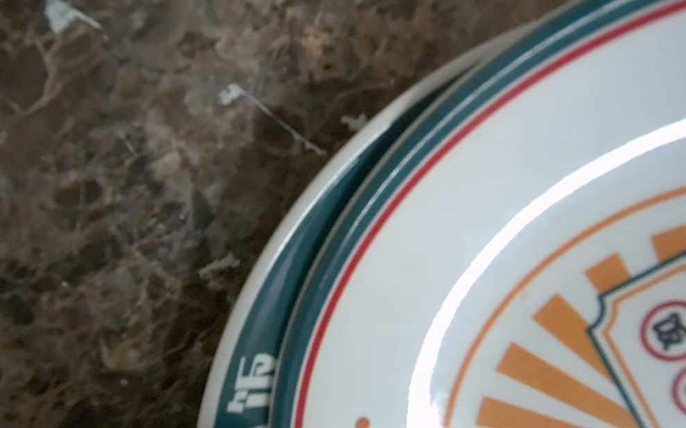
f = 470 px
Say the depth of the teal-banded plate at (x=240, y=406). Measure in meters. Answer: 0.084 m
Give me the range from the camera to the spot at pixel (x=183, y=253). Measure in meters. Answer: 0.089 m
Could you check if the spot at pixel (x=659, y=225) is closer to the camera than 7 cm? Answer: nope
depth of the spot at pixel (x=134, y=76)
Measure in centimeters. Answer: 8.2 cm
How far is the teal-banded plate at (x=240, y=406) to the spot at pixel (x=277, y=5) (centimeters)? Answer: 7.2 cm
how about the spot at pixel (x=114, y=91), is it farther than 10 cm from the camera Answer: nope
